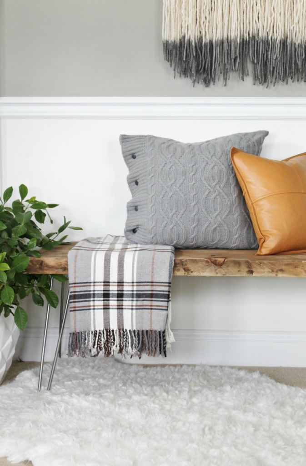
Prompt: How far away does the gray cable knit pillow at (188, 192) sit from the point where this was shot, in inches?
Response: approx. 73.4 inches

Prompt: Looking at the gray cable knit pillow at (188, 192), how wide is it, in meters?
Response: approx. 0.432 meters

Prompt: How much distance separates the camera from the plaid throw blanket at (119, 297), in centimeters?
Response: approx. 172.1 centimeters

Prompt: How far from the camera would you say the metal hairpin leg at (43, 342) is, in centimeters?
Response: approx. 189.2 centimeters

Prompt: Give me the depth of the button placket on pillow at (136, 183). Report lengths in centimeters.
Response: approx. 197.8 centimeters

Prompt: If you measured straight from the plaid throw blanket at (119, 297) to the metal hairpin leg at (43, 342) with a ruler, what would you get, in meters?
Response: approx. 0.371 meters

